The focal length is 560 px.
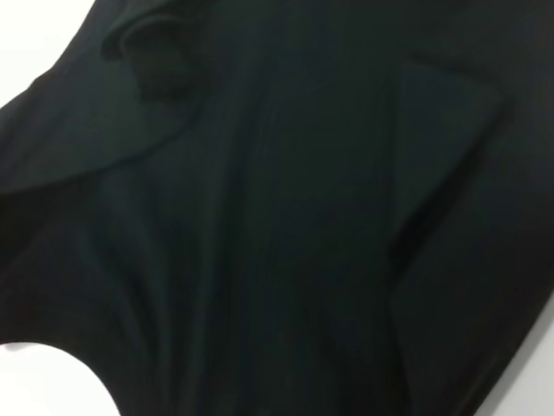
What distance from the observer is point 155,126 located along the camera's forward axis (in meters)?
0.37

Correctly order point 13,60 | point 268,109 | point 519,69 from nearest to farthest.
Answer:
point 519,69, point 268,109, point 13,60

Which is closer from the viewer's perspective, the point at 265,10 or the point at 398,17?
the point at 398,17

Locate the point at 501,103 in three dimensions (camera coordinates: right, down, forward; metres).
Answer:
(0.099, -0.046, 0.246)

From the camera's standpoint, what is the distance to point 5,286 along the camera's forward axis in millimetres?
396

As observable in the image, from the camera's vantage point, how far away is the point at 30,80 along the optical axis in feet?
1.60

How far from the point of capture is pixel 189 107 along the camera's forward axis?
0.36m

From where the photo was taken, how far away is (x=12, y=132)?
0.46 m

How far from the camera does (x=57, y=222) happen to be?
0.39 m

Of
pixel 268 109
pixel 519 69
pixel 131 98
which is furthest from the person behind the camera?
pixel 131 98

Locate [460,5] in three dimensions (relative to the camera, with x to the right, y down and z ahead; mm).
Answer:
(91, -100, 278)

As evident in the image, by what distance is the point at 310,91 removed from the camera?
0.31 metres

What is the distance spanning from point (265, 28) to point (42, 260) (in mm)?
215

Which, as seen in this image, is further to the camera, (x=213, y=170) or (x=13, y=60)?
(x=13, y=60)

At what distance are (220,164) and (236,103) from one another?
0.04m

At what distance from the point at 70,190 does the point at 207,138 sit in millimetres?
121

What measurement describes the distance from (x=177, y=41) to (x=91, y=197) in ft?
0.40

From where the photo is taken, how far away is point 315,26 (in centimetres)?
32.7

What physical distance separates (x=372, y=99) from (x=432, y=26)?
0.154ft

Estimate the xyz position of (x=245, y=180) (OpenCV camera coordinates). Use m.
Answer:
(-0.018, -0.015, 0.310)

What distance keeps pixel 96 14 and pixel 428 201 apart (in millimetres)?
344

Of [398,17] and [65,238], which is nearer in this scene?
[398,17]

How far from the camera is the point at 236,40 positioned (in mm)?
359
